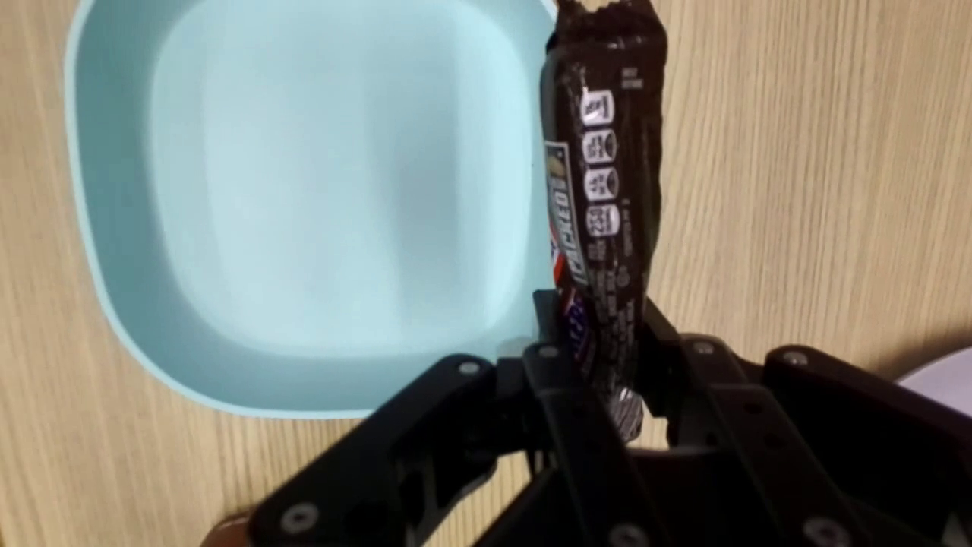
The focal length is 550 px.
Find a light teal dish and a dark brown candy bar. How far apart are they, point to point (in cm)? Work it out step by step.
Light teal dish: pixel (305, 147), depth ≈ 23.1 cm
Dark brown candy bar: pixel (602, 78), depth ≈ 11.7 cm
Offset across the image ≈ 10.1 cm
Depth offset = 23.1 - 11.7 = 11.4 cm
Total distance = sqrt(offset across the image^2 + depth offset^2) = sqrt(10.1^2 + 11.4^2) = 15.2 cm
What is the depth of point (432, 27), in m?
0.227
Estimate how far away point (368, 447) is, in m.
0.095
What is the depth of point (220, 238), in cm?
23.5
